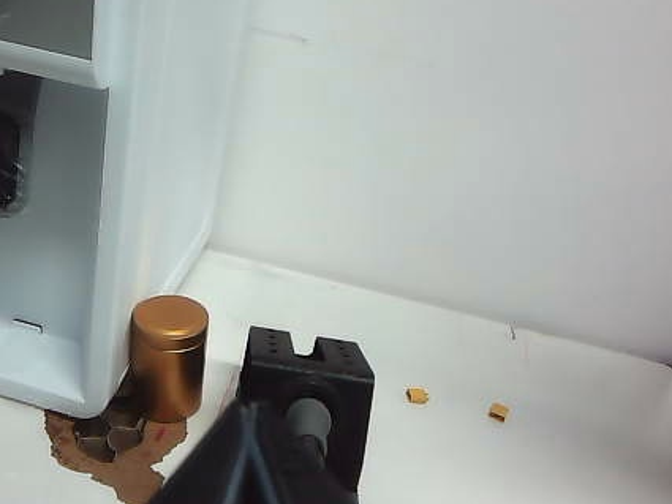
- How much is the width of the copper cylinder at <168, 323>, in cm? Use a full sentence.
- Edge to edge, the copper cylinder at <168, 323> spans 4.3 centimetres.
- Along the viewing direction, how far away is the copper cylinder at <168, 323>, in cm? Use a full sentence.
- The distance from the camera to the copper cylinder at <168, 323> is 42.3 centimetres.
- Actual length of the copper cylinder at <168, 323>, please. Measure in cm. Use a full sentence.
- Along its longest axis, the copper cylinder at <168, 323> measures 7.7 centimetres.
